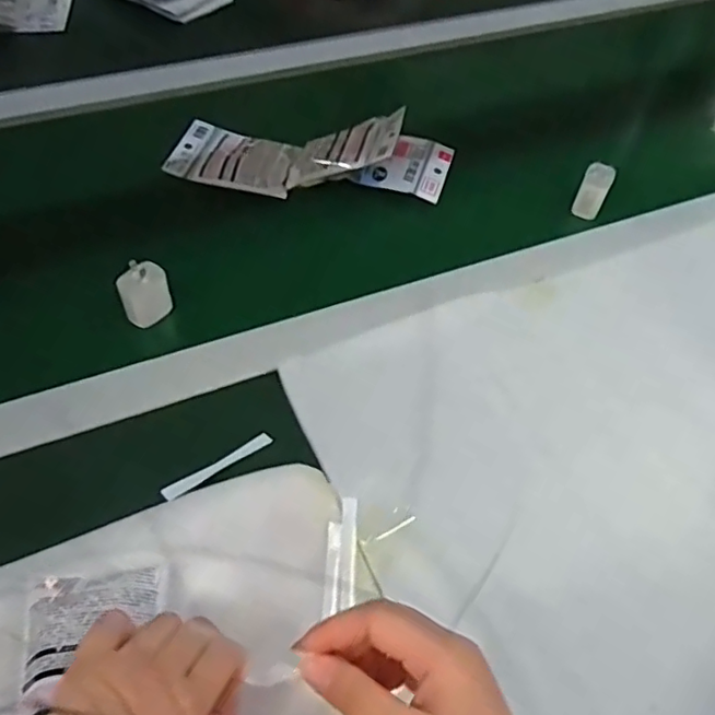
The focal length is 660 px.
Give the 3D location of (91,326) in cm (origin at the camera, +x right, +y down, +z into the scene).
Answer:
(-32.0, -3.7, 78.8)

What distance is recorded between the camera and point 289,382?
0.563 meters

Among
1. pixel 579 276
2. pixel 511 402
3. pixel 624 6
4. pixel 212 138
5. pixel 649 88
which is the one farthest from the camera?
pixel 649 88

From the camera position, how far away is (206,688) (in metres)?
0.365

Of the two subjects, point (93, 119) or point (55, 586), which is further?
point (93, 119)

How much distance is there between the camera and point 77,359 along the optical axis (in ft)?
2.615

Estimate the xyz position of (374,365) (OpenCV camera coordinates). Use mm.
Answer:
(15, 7, 572)

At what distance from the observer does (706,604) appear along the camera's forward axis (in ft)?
1.527

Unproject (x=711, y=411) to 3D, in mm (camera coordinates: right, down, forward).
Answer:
(295, 45, 547)

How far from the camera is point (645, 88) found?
3.976 feet

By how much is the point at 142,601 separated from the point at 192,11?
81.9cm

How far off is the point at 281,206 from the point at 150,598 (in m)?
0.438

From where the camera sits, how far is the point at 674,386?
554 millimetres

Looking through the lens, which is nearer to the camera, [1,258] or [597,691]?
[597,691]

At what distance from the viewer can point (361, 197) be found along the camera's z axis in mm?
715

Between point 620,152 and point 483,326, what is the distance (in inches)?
33.52

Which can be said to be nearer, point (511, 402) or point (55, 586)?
point (55, 586)

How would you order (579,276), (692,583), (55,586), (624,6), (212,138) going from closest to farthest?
(55,586) < (692,583) < (579,276) < (212,138) < (624,6)

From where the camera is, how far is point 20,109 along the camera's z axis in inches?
29.87

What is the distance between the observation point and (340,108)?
1.042 m

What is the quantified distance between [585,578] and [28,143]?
2.175 feet

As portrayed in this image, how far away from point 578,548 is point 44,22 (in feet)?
3.044

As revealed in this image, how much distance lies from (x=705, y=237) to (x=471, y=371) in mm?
335
